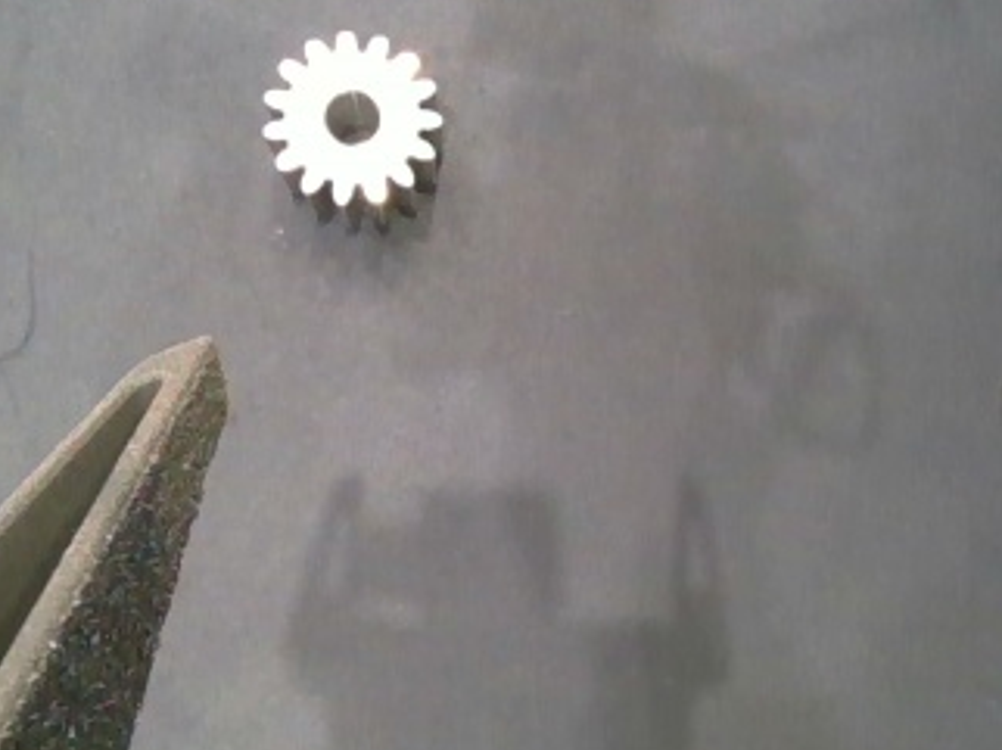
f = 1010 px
Tell me if the gear located at x=353, y=135 would slide into a 8 cm opening without touching the sides. (yes/no)
=> yes
